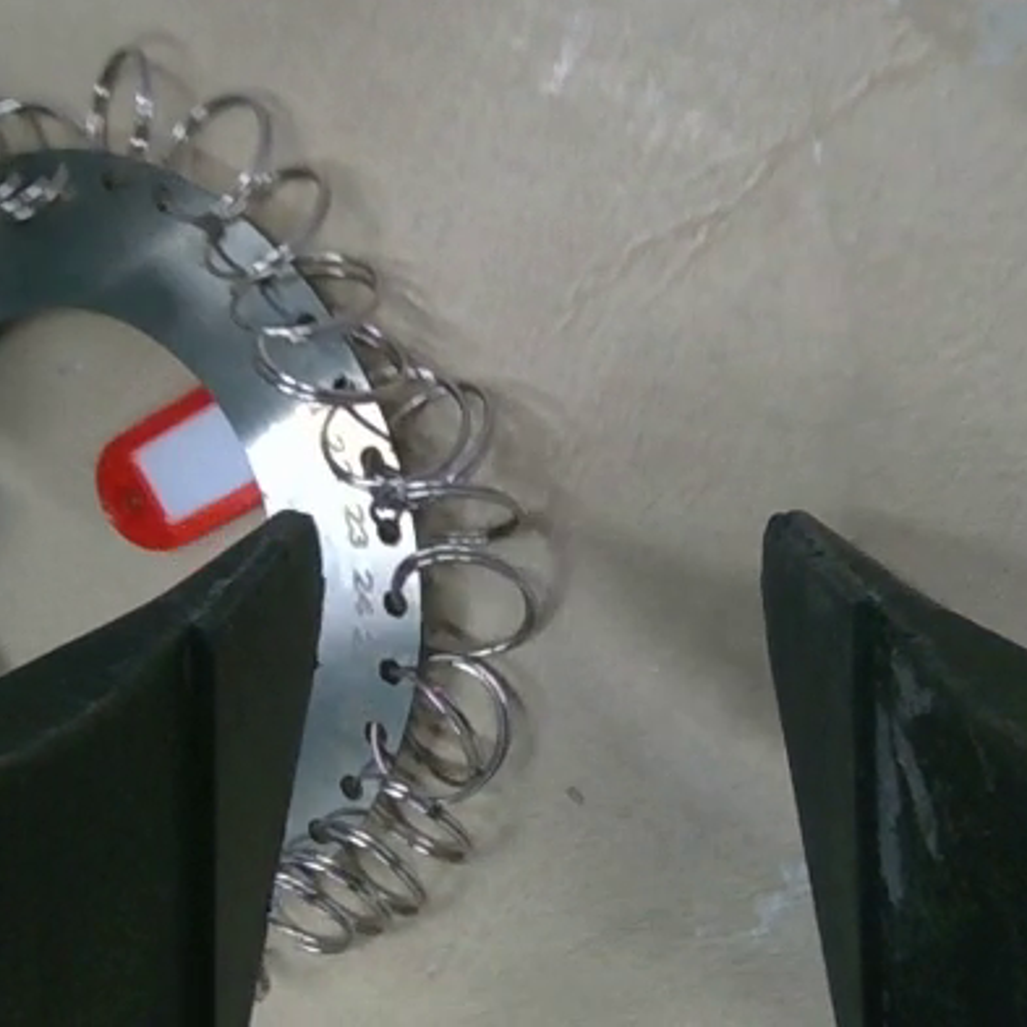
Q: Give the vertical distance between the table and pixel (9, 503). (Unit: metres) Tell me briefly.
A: It's 0.000 m up.
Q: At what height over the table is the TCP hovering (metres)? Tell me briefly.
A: I'd estimate 0.020 m.
